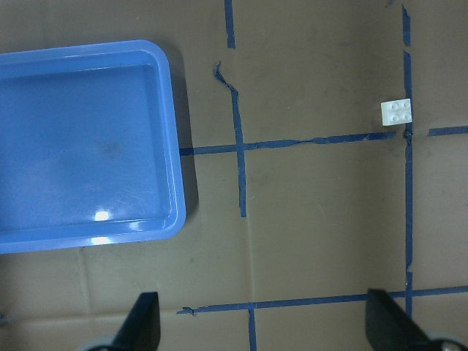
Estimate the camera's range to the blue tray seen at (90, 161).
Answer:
Close to 48cm.
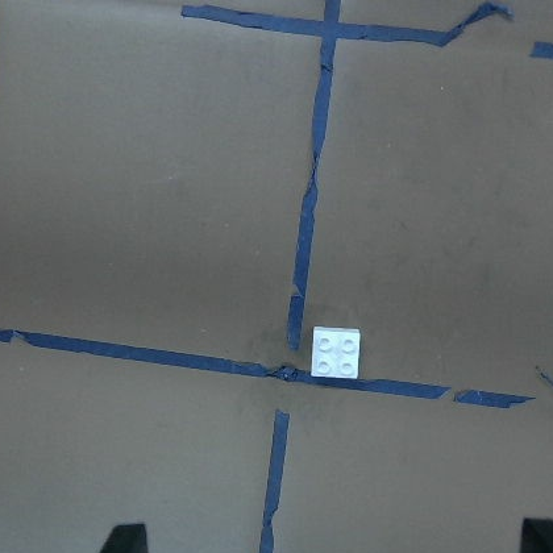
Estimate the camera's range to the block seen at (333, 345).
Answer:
Close to 42cm.
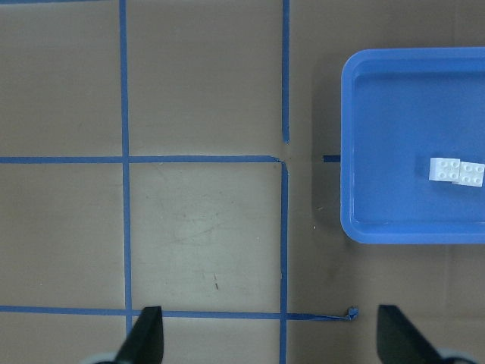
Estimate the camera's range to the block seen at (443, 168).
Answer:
Close to 49cm.
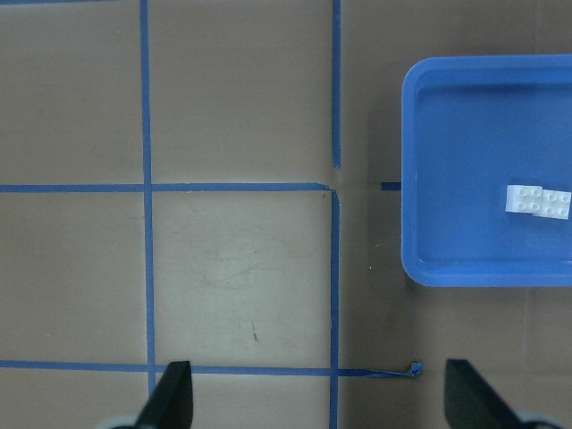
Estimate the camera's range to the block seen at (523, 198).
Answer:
Close to 49cm.
